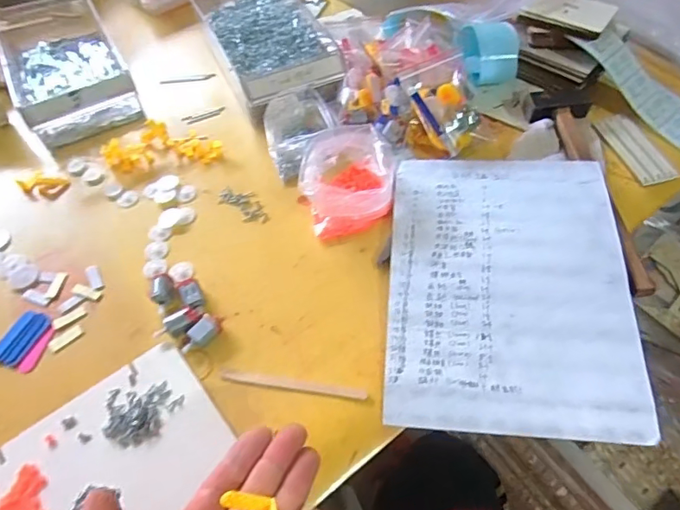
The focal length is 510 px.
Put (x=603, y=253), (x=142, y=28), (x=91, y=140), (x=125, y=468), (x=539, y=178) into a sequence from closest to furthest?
(x=125, y=468) < (x=603, y=253) < (x=539, y=178) < (x=91, y=140) < (x=142, y=28)

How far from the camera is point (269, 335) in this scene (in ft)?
1.450

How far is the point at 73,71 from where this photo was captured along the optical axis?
66.4 cm

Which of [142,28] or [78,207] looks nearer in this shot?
[78,207]

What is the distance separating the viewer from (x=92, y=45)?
2.307 feet

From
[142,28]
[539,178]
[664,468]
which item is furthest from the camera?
[142,28]

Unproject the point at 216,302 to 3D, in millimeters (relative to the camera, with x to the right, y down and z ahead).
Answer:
(-111, 43, 458)

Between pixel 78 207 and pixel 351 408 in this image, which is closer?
pixel 351 408

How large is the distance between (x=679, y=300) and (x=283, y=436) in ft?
2.541

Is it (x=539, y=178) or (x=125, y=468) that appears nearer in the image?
(x=125, y=468)

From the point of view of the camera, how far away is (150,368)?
42.4cm

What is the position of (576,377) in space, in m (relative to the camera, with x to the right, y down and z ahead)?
(0.189, 0.097, 0.401)

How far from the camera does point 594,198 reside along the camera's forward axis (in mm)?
486

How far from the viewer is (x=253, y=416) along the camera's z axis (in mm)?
396

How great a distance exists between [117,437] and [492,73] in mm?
540

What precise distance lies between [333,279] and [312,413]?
0.415ft

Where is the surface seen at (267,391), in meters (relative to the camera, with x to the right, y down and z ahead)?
(-0.058, 0.110, 0.410)

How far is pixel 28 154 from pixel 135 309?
31.1cm

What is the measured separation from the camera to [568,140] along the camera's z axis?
0.544m

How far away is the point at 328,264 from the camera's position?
48.0 centimetres

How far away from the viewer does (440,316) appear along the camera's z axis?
433 millimetres

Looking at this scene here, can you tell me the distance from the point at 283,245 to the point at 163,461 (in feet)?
0.705

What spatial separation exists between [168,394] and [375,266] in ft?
0.679
